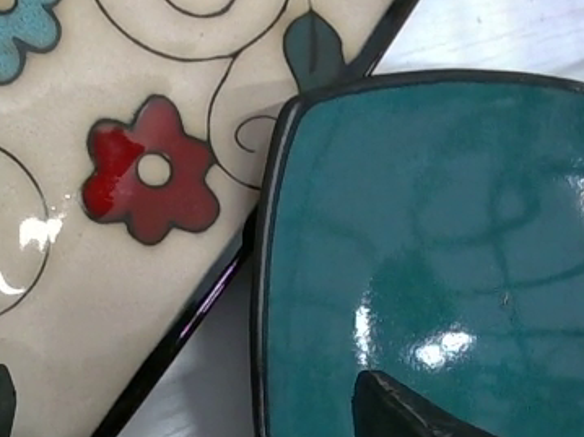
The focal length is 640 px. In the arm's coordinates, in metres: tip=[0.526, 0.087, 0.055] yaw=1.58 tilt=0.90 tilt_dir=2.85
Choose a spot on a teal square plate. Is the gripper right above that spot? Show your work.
Teal square plate: pixel (472, 231)
Going straight down, the gripper lands at: (152, 371)
Error right in the image ≈ 0.104 m
Error up in the image ≈ 0.040 m
Image right, in the arm's axes = (cos(yaw), sin(yaw)) = (cos(1.58), sin(1.58)) = (-0.009, 1.000)
Image up, in the arm's axes = (-sin(yaw), cos(yaw)) = (-1.000, -0.009)
Move = error right × image right + error up × image up = 0.104 × (-0.009, 1.000) + 0.040 × (-1.000, -0.009) = (-0.041, 0.104) m
New position = tip + move = (0.526, 0.087) + (-0.041, 0.104) = (0.485, 0.191) m
Distance to move = √((-0.041)² + 0.104²) = 0.112 m
Lined up (within 0.02 m)? 0.112 ≥ 0.02, so no
